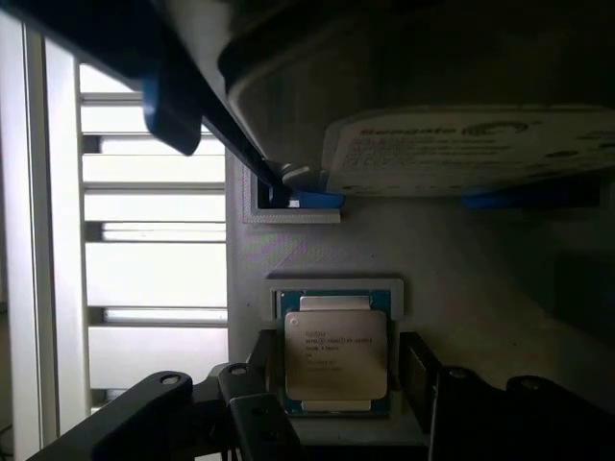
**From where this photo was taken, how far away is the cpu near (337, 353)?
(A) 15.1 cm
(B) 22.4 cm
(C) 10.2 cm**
(A) 15.1 cm

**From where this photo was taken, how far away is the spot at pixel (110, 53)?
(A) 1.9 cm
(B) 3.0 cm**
(B) 3.0 cm

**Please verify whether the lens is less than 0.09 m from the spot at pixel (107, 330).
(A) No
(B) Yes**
(A) No

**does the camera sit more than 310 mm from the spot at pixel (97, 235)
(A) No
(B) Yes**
(A) No

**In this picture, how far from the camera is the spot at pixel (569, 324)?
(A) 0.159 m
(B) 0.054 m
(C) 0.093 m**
(A) 0.159 m

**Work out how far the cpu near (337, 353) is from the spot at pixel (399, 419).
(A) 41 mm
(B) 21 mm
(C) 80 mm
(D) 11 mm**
(A) 41 mm

